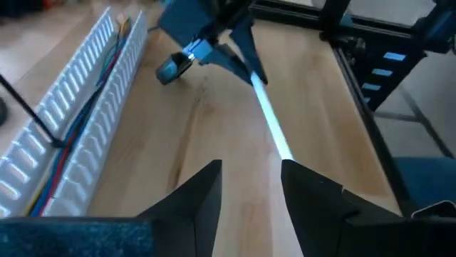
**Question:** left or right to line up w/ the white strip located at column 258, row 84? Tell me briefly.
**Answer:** Looks like right.

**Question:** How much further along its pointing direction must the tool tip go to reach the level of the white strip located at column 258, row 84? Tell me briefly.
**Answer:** The white strip located at column 258, row 84: 6.8 inches.

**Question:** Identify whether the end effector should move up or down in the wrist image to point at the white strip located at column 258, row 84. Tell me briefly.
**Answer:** Looks like up.

